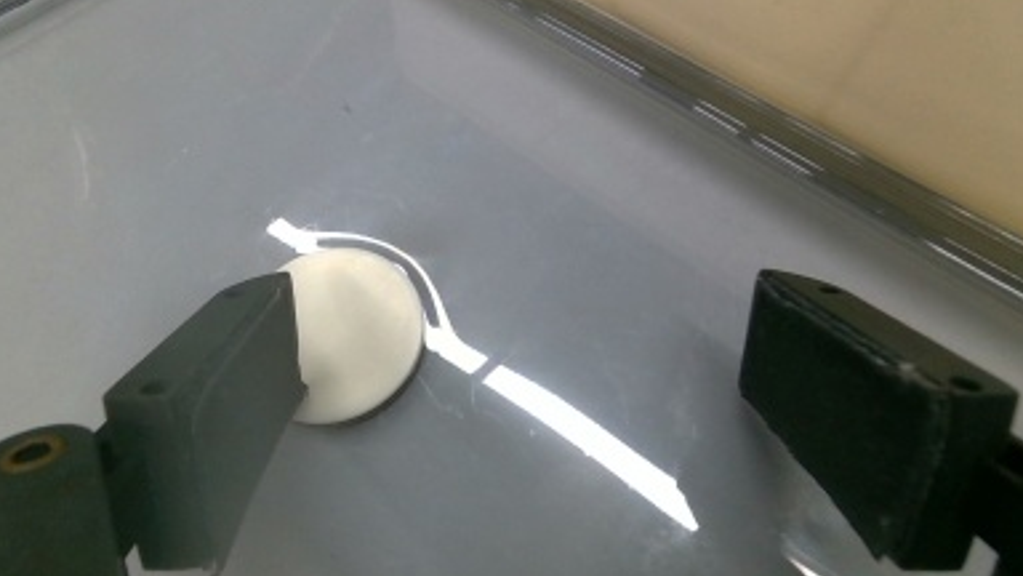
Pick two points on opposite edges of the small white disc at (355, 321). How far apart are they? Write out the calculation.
True span ≈ 3.3 cm
Edge pixels: (349, 249), (363, 414)
Span in the image = √((363 − 349)² + (414 − 249)²) = 166 px
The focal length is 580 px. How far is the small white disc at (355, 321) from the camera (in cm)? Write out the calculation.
Distance from the camera = focal length × true span / span in the image = 580 × 3.3 / 166 = 11.5 cm
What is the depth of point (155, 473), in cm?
5.6
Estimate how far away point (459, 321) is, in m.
0.12
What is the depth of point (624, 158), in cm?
13.1
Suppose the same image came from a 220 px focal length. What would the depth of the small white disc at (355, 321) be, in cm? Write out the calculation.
Distance from the camera = focal length × true span / span in the image = 220 × 3.3 / 166 = 4.4 cm
